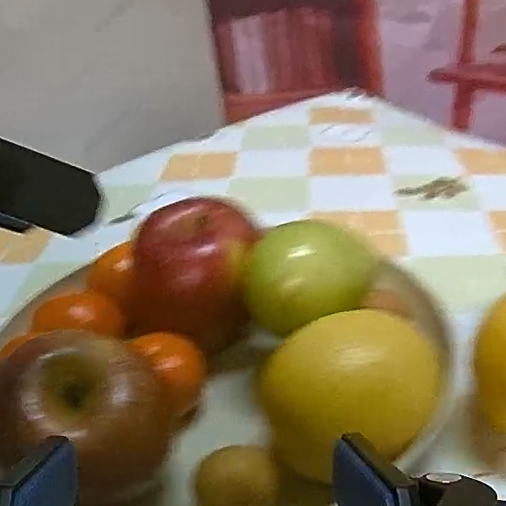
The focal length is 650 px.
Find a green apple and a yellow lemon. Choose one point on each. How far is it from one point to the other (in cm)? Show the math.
Green apple: pixel (310, 269), depth ≈ 22.9 cm
Yellow lemon: pixel (358, 371), depth ≈ 19.3 cm
Offset across the image ≈ 3.3 cm
Depth offset = 22.9 - 19.3 = 3.6 cm
Straight-line distance = √(offset across the image² + depth offset²) = √(3.3² + 3.6²) = 4.9 cm
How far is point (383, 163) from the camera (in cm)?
45.1
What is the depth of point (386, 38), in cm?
74.4
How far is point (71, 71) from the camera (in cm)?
117.0
